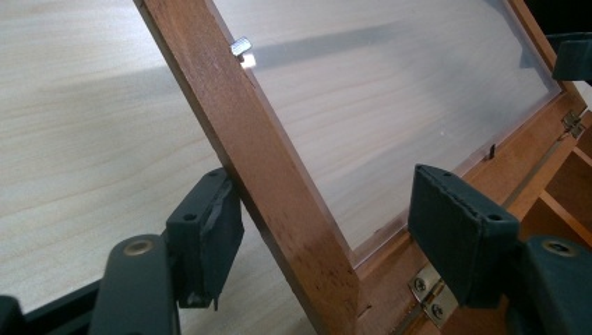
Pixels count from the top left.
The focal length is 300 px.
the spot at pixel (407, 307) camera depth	3.2 in.
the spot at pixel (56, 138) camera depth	5.5 in.
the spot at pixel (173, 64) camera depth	3.3 in.
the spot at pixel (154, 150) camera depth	6.0 in.
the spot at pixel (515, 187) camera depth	5.3 in.
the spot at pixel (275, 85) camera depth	8.2 in.
